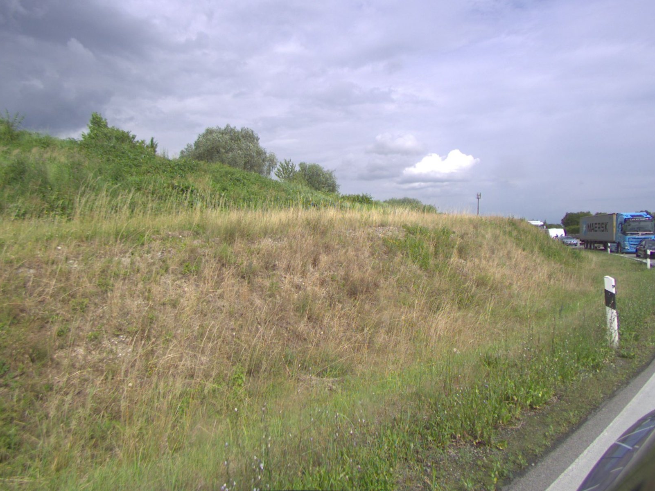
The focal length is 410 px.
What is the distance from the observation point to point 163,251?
682 centimetres

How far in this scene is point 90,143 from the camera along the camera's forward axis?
65.0 feet

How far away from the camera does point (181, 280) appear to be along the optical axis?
632cm

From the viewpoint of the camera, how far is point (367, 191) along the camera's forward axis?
147ft

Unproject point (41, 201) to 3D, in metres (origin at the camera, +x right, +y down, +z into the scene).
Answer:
(-7.41, -1.09, 10.08)

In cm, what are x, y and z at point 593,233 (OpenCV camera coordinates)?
(3225, -147, 5158)

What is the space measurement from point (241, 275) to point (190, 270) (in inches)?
35.4

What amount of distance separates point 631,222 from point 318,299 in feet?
145

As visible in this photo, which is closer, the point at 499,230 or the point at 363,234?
the point at 363,234

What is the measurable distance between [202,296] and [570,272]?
1589cm

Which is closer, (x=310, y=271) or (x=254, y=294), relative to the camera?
(x=254, y=294)

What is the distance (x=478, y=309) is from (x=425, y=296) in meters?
1.51

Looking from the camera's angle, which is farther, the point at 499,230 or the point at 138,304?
the point at 499,230

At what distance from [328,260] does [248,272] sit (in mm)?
2223

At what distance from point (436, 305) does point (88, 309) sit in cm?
682

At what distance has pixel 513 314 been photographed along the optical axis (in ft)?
33.3

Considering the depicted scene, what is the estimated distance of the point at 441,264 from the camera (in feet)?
36.4

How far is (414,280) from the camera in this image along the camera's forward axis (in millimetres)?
9848

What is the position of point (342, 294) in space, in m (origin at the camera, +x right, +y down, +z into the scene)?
(0.28, 0.91, 7.88)

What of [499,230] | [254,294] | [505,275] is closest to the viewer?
[254,294]

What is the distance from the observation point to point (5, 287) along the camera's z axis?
469cm

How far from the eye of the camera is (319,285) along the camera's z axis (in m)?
7.82

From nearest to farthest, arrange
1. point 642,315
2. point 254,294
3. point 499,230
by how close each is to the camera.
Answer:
point 254,294 < point 642,315 < point 499,230
